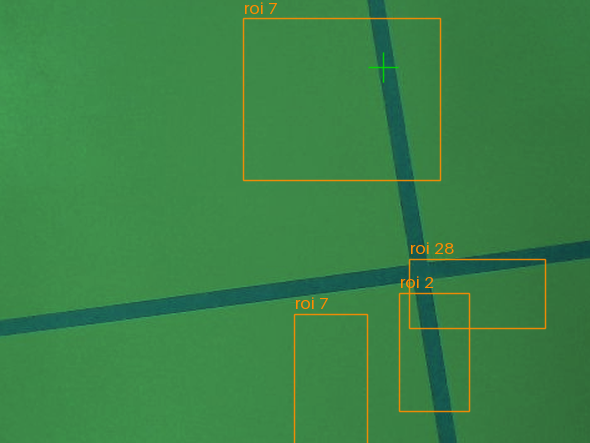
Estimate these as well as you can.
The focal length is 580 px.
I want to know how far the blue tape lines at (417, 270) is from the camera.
34.6 cm
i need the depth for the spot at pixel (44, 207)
35.9 cm
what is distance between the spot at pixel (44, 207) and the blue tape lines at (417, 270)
23.4 cm
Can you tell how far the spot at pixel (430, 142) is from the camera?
34.7 cm
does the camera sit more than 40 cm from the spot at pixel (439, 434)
no
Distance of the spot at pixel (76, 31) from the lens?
36.1 cm
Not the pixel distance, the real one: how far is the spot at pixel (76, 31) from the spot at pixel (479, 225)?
27.7 cm
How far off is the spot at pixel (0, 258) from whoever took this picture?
35.9 cm
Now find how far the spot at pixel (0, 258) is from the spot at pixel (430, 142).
27.7 cm
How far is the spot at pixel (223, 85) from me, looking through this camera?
35.5 cm
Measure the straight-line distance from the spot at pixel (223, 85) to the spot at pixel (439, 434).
24.4 cm
